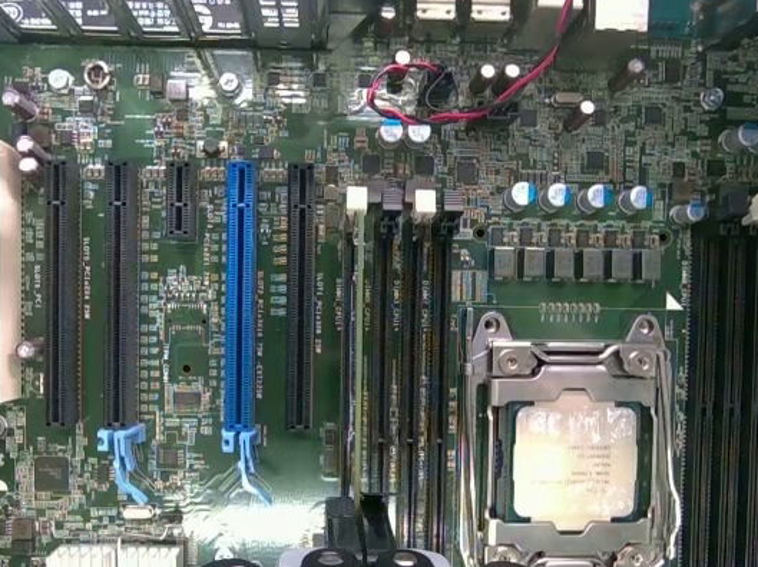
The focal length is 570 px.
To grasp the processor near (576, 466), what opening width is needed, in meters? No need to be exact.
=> 0.04 m
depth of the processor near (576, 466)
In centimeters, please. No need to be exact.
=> 20 cm
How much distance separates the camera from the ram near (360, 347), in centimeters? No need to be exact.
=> 20 cm
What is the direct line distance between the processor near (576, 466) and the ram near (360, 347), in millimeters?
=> 86 mm
